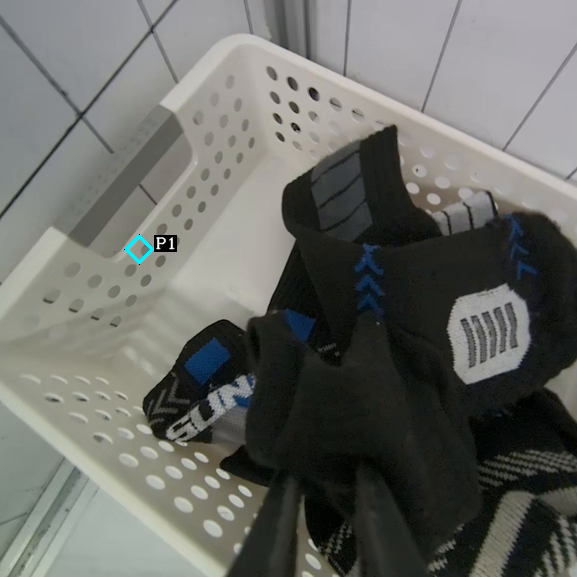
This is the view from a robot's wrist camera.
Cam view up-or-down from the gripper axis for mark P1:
up
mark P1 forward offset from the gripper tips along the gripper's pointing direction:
12 cm
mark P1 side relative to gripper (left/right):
left
